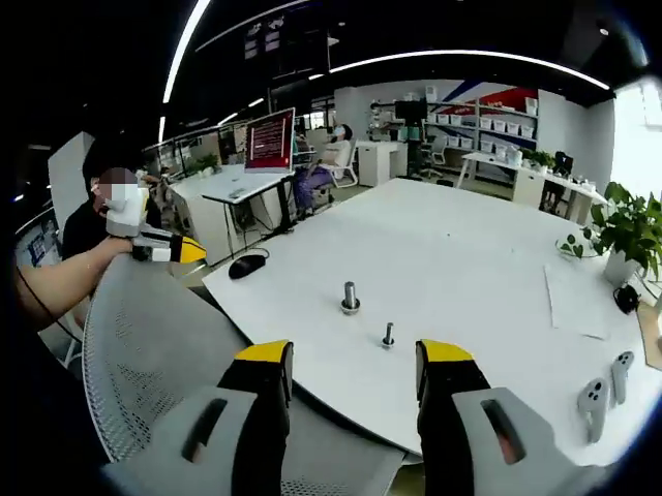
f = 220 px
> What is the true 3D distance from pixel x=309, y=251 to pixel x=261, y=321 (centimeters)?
27.1 cm
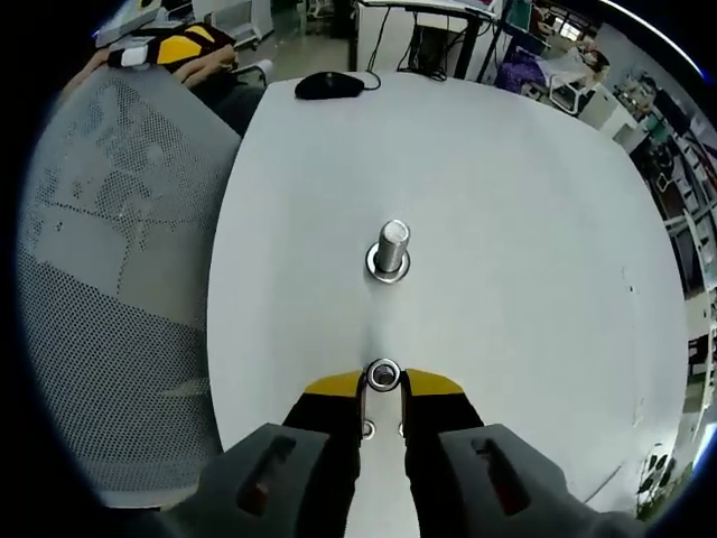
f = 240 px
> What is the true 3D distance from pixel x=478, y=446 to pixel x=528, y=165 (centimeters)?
36.7 cm
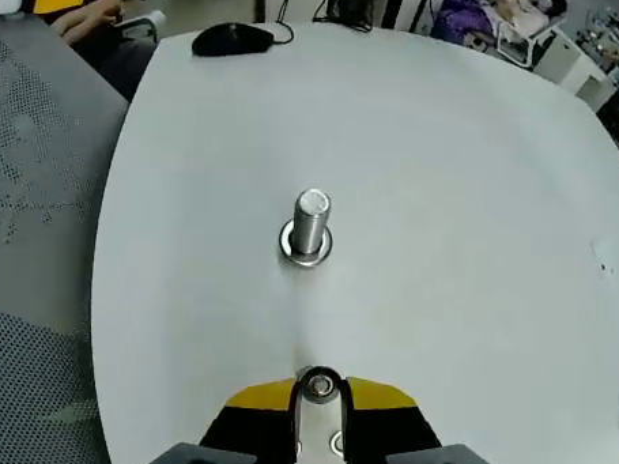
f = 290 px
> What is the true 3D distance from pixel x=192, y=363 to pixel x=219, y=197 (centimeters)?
13.1 cm
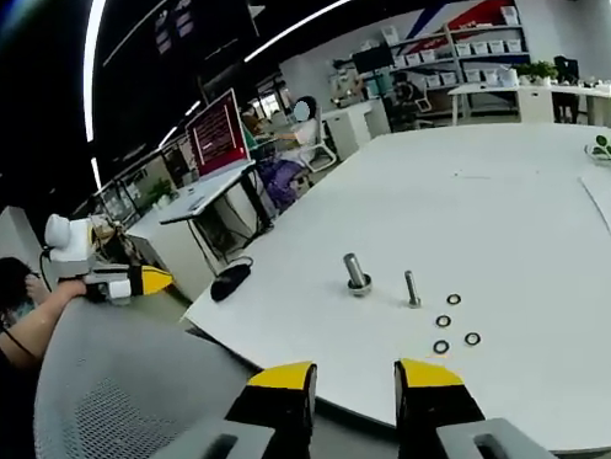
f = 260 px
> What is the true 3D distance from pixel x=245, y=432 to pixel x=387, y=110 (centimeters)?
488.3 cm
